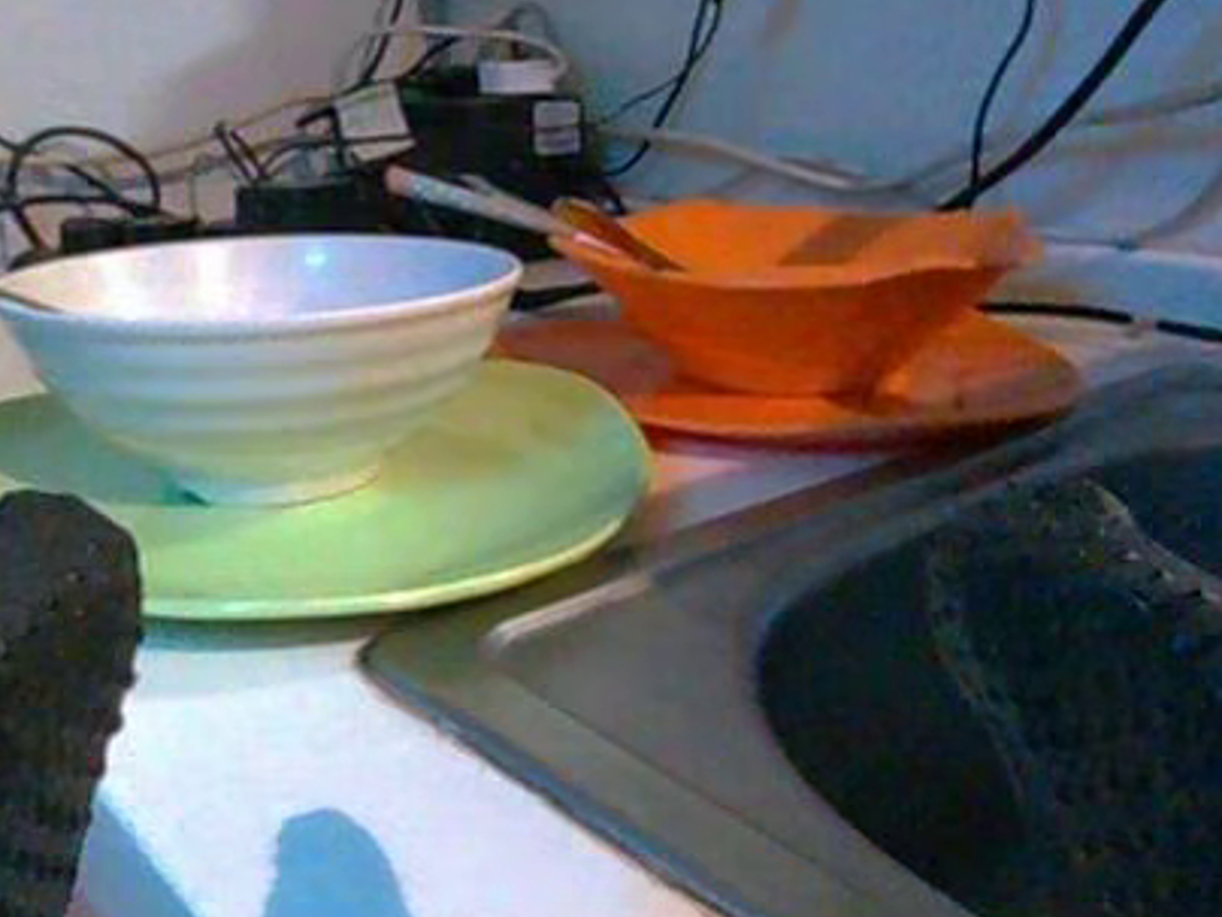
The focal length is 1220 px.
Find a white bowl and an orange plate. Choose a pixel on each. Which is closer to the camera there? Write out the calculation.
White bowl: at (264, 367), depth ≈ 30.4 cm
Orange plate: at (981, 373), depth ≈ 46.0 cm
Comparison: 30.4 < 46.0
Closer: white bowl
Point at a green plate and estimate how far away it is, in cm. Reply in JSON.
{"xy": [524, 473], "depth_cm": 36.1}
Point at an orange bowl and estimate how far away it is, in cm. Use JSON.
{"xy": [787, 331], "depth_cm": 42.7}
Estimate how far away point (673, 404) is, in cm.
45.5
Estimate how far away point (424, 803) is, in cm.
22.4
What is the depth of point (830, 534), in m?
0.34
